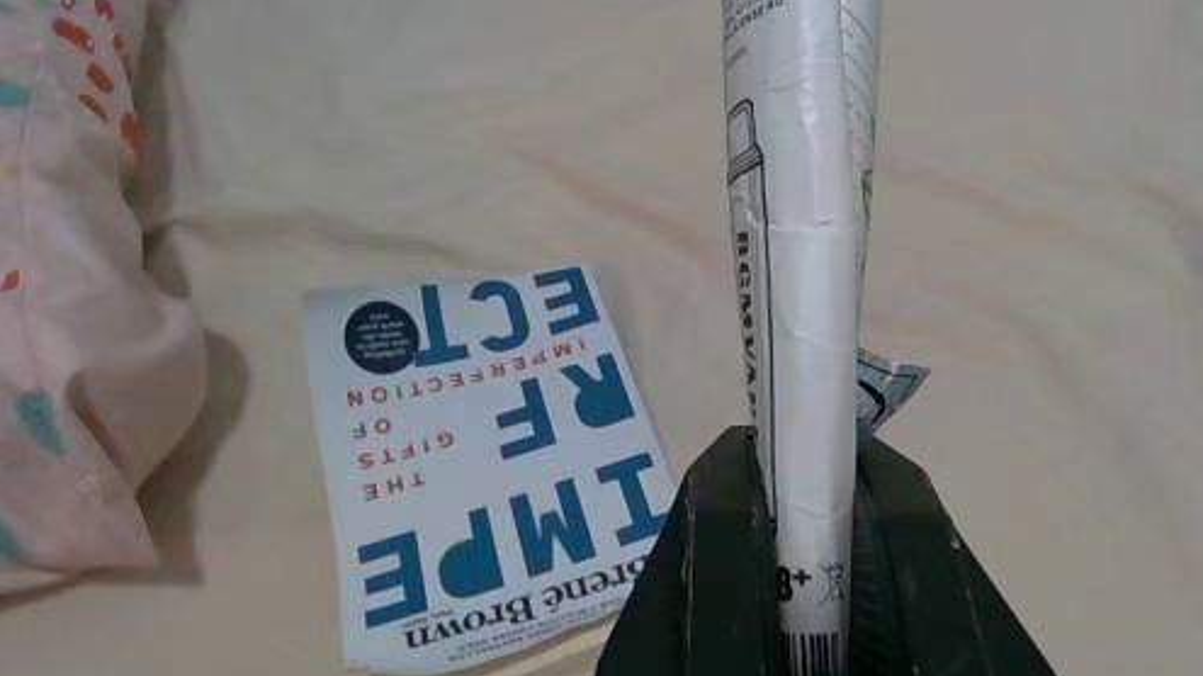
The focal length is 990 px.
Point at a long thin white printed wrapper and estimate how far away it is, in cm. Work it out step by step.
Location: (791, 176)
Edges: (735, 251), (854, 244)
Size in pixels = √((854 - 735)² + (251 - 244)²) = 119 px
Real size ≈ 1.1 cm
Depth = focal length · real size / size in pixels = 990 · 1.1 / 119 = 9.2 cm
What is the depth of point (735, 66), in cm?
9.8
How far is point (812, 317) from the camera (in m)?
0.085
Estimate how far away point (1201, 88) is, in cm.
50.1
